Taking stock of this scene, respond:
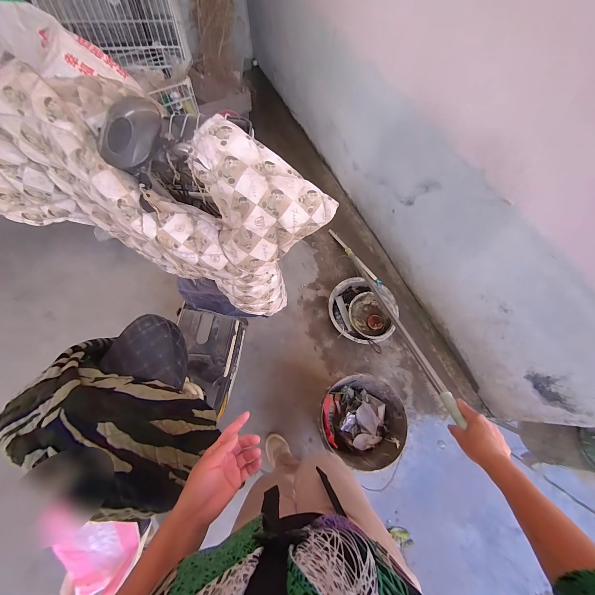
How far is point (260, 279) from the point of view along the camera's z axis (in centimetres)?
65.3

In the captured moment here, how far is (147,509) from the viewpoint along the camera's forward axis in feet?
1.592

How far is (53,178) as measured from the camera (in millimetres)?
582

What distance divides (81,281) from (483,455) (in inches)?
70.68

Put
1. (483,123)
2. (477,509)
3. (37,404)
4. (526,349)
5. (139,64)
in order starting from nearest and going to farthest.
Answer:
(37,404), (483,123), (526,349), (477,509), (139,64)

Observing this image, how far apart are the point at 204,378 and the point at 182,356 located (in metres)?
0.336

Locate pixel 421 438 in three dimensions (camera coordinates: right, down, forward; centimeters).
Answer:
(59.1, 66.8, 122.4)

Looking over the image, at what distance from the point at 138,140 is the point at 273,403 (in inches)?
43.63

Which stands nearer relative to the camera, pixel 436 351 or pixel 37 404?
pixel 37 404

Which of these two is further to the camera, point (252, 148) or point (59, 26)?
point (59, 26)

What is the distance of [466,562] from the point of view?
41.08 inches

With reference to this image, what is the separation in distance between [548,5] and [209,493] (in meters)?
1.300

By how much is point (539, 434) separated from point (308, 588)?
1.658 metres

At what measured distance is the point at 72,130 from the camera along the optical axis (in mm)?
473

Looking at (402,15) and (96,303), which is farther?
(96,303)

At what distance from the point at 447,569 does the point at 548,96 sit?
1.731 m

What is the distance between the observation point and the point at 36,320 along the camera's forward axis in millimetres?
1311

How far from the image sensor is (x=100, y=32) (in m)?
1.224

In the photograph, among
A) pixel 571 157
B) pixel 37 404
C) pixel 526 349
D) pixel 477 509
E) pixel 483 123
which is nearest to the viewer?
pixel 37 404

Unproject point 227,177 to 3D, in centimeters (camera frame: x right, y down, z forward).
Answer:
(-12.7, -21.7, 46.6)

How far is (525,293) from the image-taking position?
865 mm

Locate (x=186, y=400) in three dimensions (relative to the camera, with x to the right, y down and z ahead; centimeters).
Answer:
(-24.3, 22.4, 56.3)

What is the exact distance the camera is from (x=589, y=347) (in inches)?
28.97
